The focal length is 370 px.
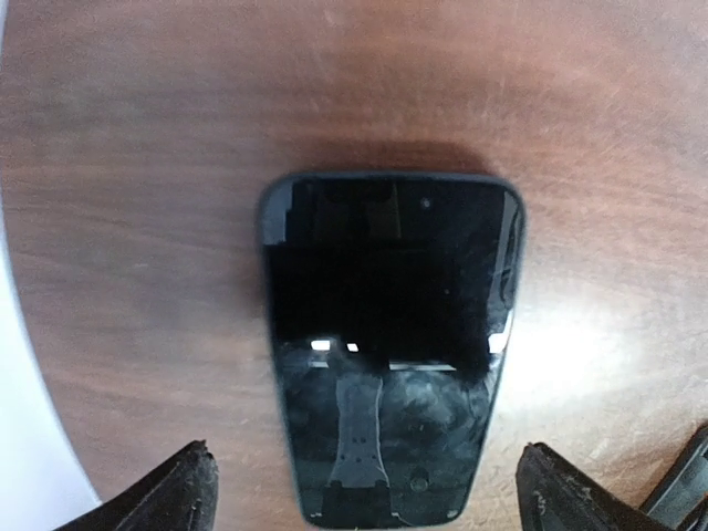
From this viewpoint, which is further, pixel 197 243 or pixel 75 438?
pixel 75 438

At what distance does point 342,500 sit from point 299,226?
0.360ft

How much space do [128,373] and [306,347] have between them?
0.07 metres

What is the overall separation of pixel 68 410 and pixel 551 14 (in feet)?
0.79

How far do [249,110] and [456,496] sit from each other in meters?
0.16

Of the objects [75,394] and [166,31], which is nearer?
[166,31]

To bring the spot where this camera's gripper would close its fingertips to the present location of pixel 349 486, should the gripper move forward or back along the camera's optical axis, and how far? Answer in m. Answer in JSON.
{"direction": "forward", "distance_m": 0.036}

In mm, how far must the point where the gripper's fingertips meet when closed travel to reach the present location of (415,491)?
54

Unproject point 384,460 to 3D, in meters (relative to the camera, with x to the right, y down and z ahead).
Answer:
(0.008, 0.067, 0.124)

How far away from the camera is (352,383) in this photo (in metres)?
0.11

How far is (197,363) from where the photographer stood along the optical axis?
0.12 m

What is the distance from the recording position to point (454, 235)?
0.318 ft

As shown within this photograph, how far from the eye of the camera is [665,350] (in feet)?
0.41

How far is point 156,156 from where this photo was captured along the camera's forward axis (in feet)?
0.31

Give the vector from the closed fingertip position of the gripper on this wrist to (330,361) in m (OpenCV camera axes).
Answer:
(-0.011, -0.028, 0.015)

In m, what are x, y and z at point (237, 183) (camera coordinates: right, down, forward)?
(-0.036, -0.026, 0.099)

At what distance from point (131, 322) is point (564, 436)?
17.8 cm

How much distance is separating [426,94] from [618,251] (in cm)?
8.4

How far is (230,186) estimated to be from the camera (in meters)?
0.10

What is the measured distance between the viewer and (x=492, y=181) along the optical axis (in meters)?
0.09

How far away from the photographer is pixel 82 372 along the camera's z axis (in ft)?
0.39

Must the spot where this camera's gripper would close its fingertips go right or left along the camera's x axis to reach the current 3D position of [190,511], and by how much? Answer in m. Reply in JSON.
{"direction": "left", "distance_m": 0.047}

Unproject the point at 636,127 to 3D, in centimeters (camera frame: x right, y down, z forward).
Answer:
(9.2, -5.0, 9.5)

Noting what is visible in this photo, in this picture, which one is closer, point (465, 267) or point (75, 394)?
point (465, 267)

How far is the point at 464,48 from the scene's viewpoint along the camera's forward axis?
88 mm
